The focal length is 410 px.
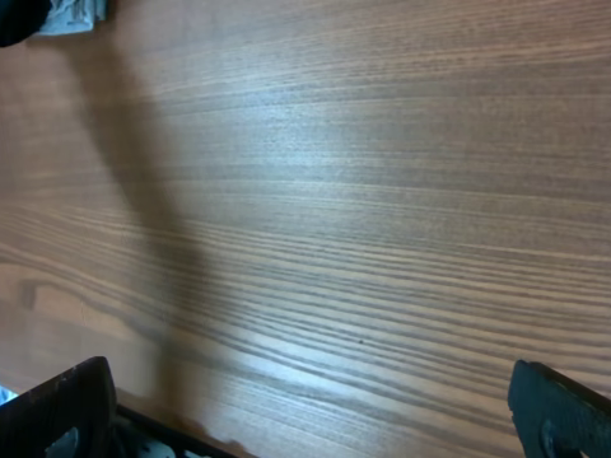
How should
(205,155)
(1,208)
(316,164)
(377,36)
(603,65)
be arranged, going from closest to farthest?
(603,65) → (377,36) → (316,164) → (205,155) → (1,208)

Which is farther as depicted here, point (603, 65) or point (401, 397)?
point (401, 397)

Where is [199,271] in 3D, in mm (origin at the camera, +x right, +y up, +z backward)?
(-105, -42, -415)

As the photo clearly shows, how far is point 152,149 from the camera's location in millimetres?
439

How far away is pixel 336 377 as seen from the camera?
1.121ft

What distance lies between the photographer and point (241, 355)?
39.4 cm

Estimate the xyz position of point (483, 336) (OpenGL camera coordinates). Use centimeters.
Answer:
(12.3, -7.4, -28.0)

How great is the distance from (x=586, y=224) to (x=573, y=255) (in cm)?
2.0

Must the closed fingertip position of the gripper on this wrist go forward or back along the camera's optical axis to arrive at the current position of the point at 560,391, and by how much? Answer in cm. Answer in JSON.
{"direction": "back", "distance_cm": 1.9}

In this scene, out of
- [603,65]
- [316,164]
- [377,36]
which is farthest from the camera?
[316,164]

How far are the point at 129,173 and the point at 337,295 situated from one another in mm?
278

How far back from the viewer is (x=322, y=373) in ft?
1.144

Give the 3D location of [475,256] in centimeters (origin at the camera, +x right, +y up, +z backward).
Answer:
(11.7, -1.9, -27.9)

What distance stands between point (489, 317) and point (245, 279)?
0.693 feet

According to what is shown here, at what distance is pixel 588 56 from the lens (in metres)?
0.238

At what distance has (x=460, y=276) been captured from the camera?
11.22 inches

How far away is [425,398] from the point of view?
0.304 metres

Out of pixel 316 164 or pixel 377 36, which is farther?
pixel 316 164

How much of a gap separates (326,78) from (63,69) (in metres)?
0.372

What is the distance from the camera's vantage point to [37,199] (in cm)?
56.2

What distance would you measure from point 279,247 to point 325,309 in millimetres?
67

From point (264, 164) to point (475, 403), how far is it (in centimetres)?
25.1

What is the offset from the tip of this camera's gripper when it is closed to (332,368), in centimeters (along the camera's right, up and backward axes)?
(2.0, -8.1, -24.8)

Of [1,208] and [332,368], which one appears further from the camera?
[1,208]

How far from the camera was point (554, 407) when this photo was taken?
7.7 centimetres

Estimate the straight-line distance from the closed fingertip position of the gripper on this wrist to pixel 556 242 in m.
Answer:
0.223

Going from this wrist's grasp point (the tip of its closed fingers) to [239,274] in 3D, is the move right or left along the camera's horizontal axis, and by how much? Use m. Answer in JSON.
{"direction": "left", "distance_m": 0.064}
